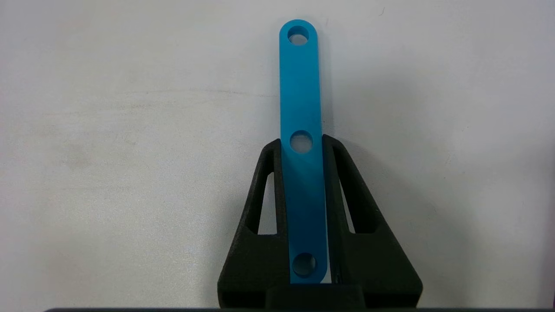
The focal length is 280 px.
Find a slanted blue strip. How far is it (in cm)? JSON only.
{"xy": [299, 73], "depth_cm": 12.7}
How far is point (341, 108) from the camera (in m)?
0.131
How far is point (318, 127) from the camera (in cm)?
12.3
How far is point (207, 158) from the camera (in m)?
0.132
